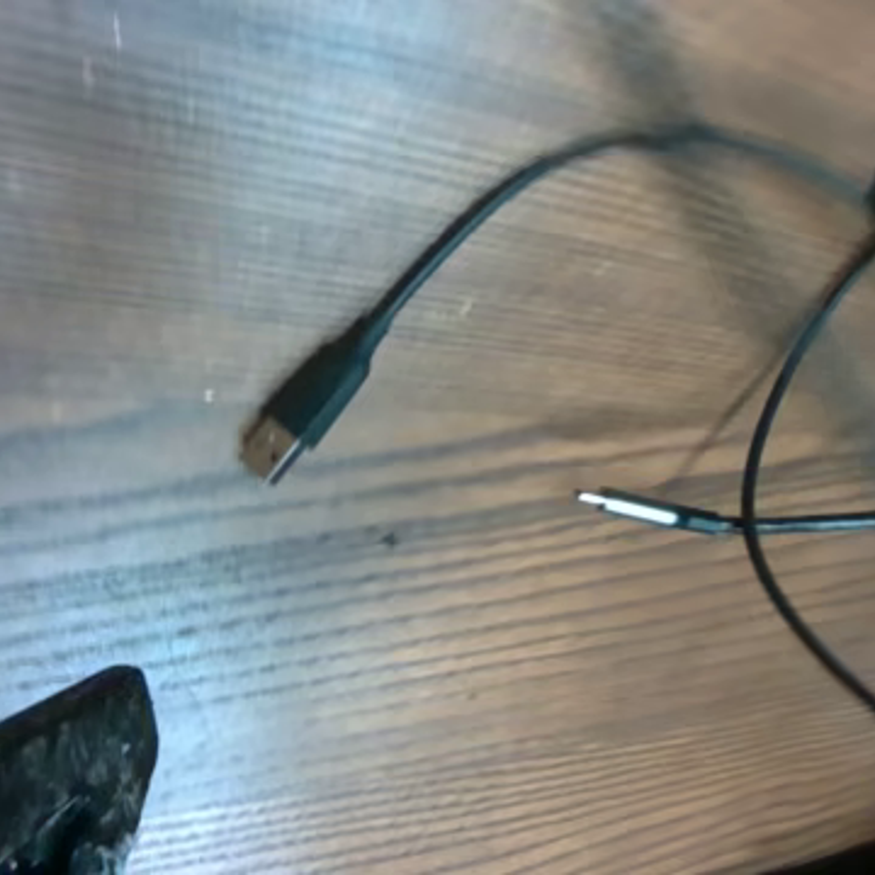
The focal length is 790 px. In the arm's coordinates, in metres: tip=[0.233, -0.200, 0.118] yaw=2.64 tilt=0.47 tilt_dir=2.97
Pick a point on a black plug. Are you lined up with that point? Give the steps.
Black plug: at (288, 443)
Spot straight below the gripper: (331, 428)
Gap right in the picture ≈ -0.011 m
Gap up in the picture ≈ -0.003 m
Picture right, in the arm's axes = (cos(yaw), sin(yaw)) = (cos(2.64), sin(2.64)) = (-0.877, 0.481)
Picture up, in the arm's axes = (-sin(yaw), cos(yaw)) = (-0.481, -0.877)
Move = gap right × picture right + gap up × picture up = -0.011 × (-0.877, 0.481) + (-0.003) × (-0.481, -0.877) = (0.011, -0.003) m
Target = tip + move = (0.233, -0.200) + (0.011, -0.003) = (0.244, -0.203) m
Length of the move = √(0.011² + (-0.003)²) = 0.011 m
Lined up (within 0.02 m)? 0.011 < 0.02, so yes
